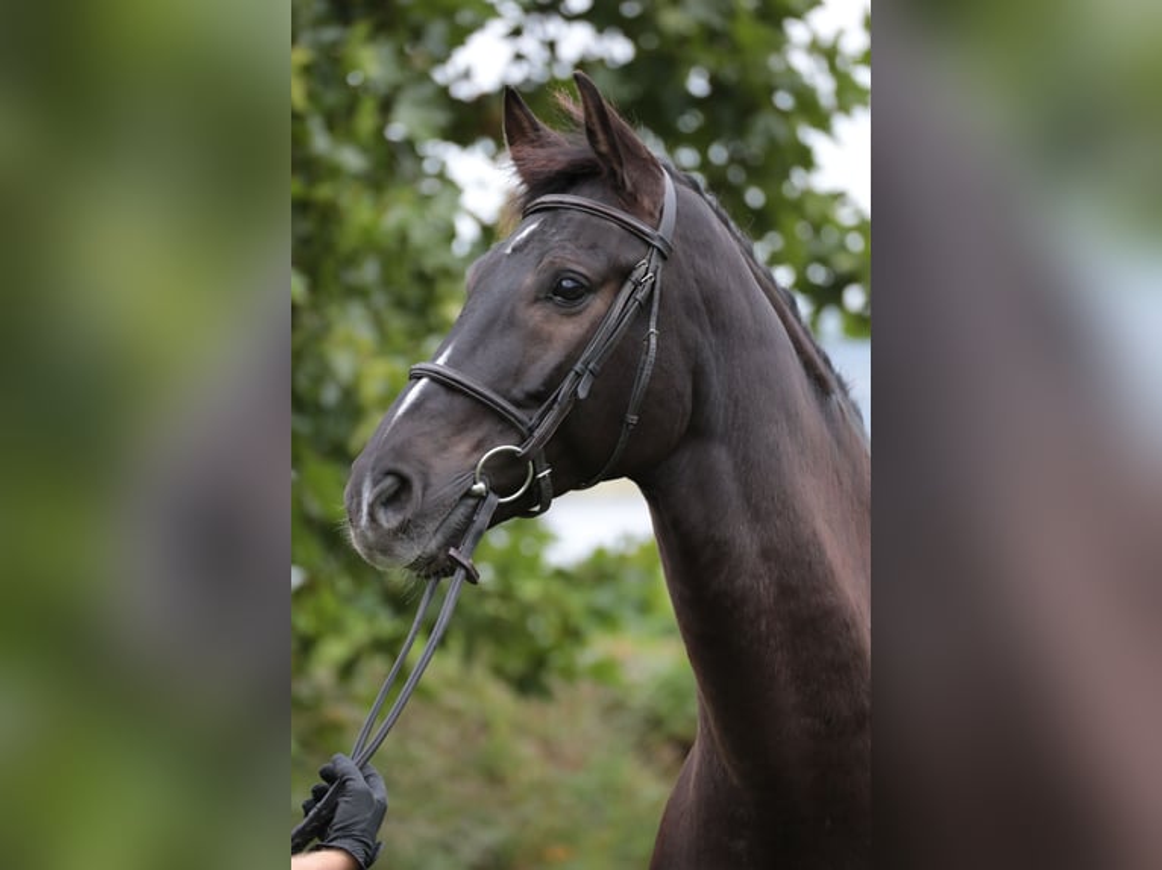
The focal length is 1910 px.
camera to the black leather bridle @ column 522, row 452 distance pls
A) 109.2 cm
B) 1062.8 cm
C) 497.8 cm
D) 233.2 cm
D)

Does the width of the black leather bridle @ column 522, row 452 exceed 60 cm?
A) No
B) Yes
A)

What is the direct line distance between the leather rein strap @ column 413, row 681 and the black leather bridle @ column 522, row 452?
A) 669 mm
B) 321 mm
B)

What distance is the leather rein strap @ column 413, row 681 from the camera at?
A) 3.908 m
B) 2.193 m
B)

